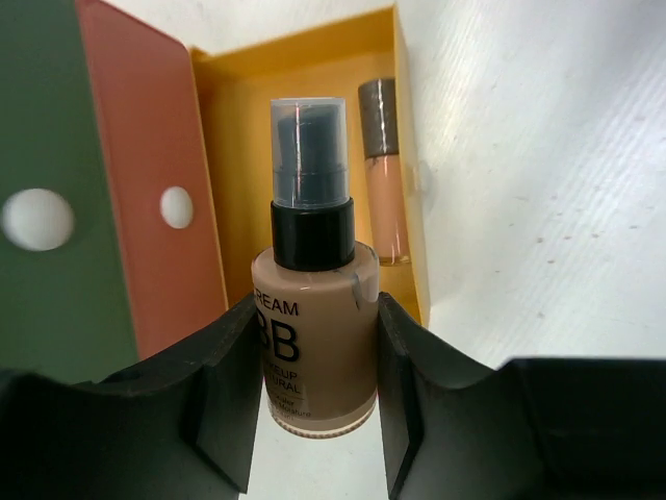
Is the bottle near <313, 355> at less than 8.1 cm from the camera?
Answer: Nope
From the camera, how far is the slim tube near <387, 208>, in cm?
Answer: 25.8 cm
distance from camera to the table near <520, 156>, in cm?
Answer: 25.5 cm
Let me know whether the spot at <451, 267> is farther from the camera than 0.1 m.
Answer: Yep
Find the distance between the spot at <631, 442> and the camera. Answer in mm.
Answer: 30 mm
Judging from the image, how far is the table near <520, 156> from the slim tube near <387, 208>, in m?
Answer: 0.090 m
